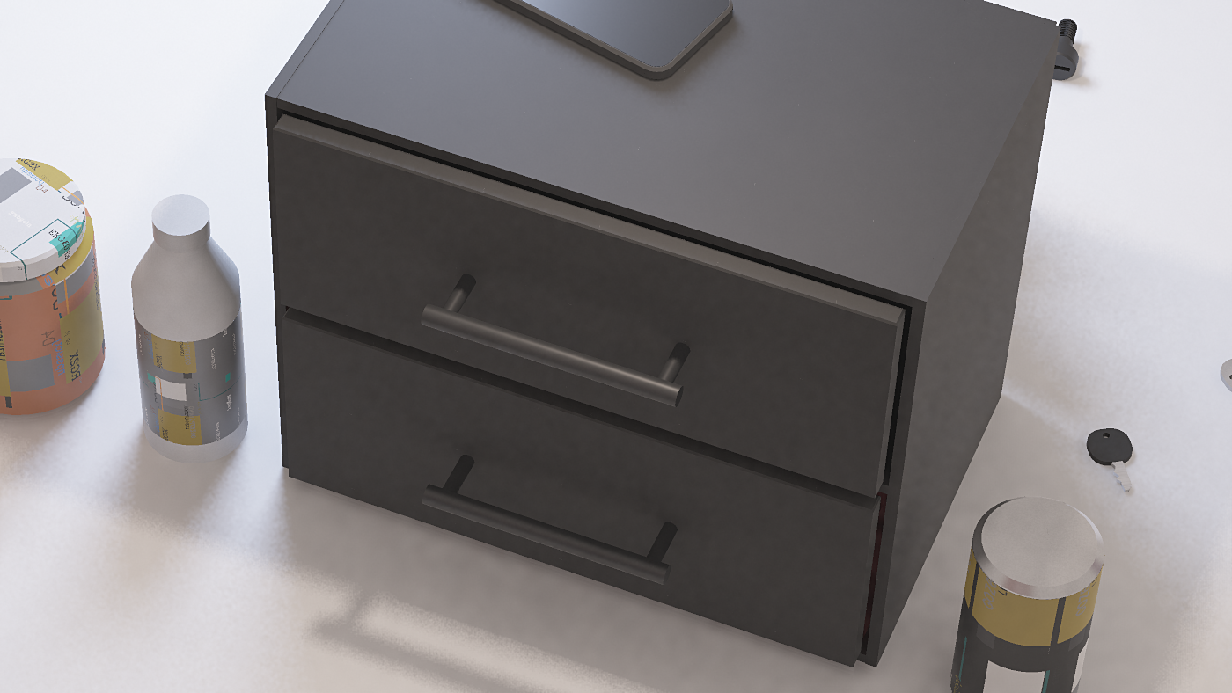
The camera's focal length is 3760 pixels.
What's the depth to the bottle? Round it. 2.0 meters
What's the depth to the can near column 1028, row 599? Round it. 1.9 meters
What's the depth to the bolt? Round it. 2.3 meters
